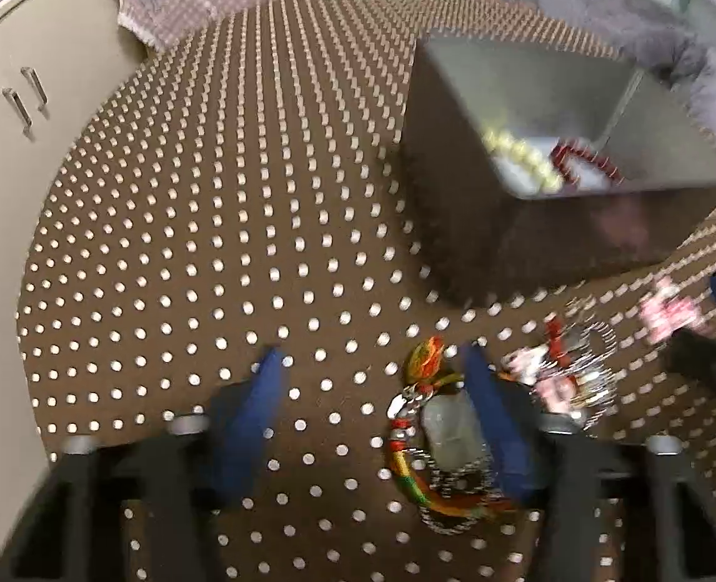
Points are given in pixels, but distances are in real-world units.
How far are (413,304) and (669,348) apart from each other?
98 millimetres

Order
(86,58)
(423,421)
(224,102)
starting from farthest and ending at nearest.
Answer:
(86,58) > (224,102) > (423,421)

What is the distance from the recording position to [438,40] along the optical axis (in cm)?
13.0

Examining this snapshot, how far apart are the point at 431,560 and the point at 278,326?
3.92 inches

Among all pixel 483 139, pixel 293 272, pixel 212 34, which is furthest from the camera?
pixel 212 34

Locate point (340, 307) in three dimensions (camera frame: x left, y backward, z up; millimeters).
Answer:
(6, -145, -6)

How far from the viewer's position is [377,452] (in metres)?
0.121

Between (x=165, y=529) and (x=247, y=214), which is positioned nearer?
(x=165, y=529)

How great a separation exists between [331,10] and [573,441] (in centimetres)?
35.2

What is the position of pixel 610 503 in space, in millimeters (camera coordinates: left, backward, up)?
(-95, -108, -85)

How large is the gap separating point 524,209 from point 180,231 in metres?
0.138

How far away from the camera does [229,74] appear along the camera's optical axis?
21.8 centimetres

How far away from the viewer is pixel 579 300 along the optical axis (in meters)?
0.150

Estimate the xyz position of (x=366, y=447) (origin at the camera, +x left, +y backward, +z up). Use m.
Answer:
(-0.002, -0.122, -0.052)

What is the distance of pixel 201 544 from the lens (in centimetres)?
4.9

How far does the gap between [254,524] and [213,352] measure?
0.208ft

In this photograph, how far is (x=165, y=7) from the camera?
682 mm

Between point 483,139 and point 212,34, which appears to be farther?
point 212,34

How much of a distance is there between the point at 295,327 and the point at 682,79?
1.185 meters

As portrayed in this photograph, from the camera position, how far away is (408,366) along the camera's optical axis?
13.5cm

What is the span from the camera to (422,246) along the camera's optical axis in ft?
0.523

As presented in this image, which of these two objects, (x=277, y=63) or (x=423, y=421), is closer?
(x=423, y=421)

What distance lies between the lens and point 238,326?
0.139m
